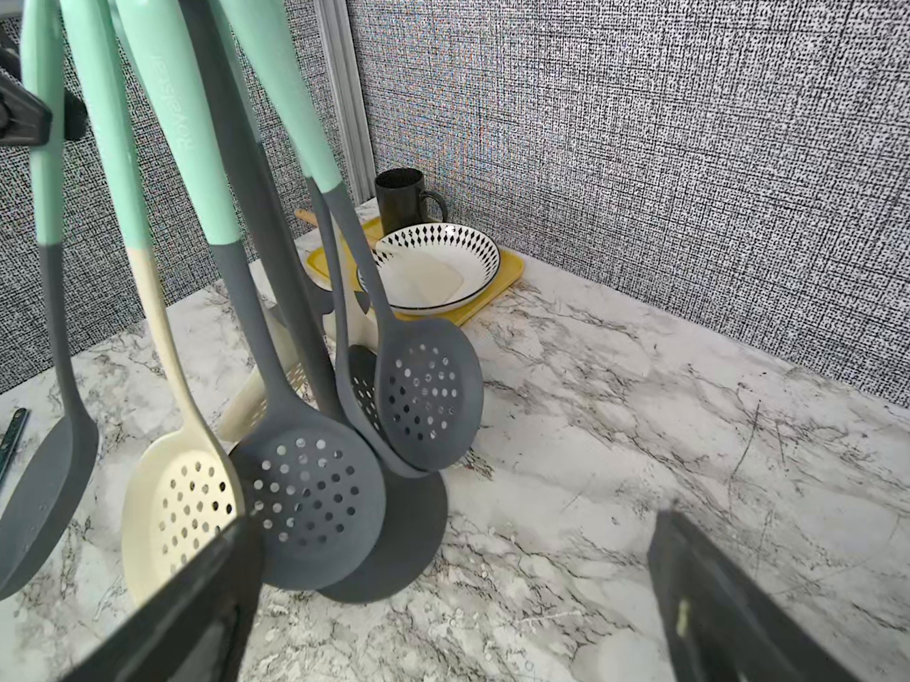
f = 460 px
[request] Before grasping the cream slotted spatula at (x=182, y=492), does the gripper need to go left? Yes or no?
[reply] yes
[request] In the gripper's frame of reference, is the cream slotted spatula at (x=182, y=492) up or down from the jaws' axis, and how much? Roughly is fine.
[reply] 136mm down
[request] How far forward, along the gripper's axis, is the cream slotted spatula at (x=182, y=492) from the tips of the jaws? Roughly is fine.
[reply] around 126mm
